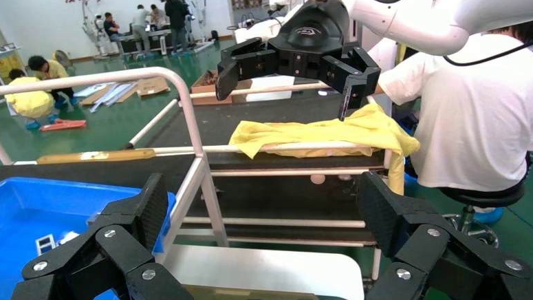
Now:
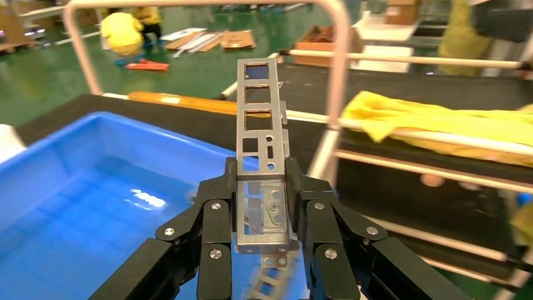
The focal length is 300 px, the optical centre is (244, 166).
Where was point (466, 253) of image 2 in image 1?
[344, 228]
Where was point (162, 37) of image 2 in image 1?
[76, 94]
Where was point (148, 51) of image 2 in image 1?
[62, 110]
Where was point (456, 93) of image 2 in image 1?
[313, 109]
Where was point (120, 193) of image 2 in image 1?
[34, 234]
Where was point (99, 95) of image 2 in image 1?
[10, 165]
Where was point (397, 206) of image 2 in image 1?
[292, 205]
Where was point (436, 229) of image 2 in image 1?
[322, 216]
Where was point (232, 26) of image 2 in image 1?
hidden
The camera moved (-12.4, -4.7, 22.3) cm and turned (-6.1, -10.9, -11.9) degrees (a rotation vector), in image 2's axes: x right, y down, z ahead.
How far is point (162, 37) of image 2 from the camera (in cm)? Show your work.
Same point in image 1: (76, 94)
Lens distortion: small
With the camera's turn undone = (76, 94) rotated by (6.1, 10.9, 11.9) degrees = (160, 40)
Shift in y = 40 - 37 = 3 px, too small to triangulate
Depth by eye ≈ 489.8 cm
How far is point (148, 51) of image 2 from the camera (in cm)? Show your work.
Same point in image 1: (62, 110)
Lens distortion: small
With the camera's turn undone = (62, 110) rotated by (6.1, 10.9, 11.9) degrees = (145, 54)
Shift in x = 145 - 148 = -3 px, too small to triangulate
Depth by eye ≈ 437.1 cm
